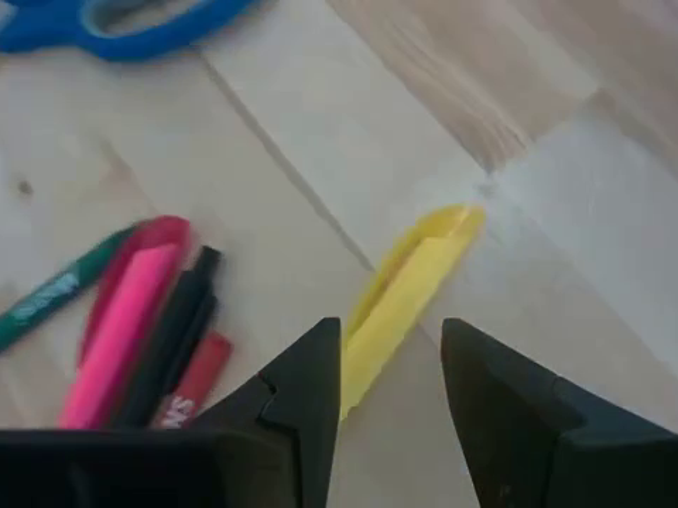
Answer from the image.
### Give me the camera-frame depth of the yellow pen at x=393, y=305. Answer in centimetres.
Around 12.5 centimetres

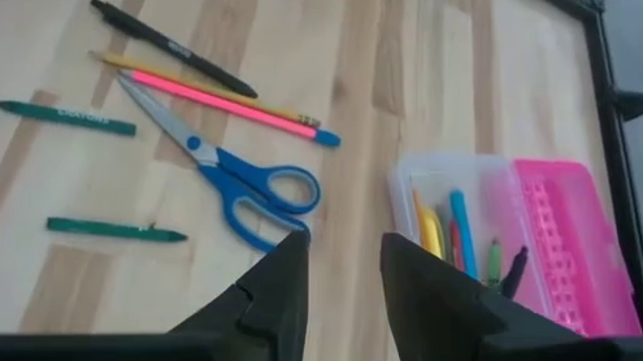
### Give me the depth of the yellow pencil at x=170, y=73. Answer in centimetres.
Around 32.8 centimetres

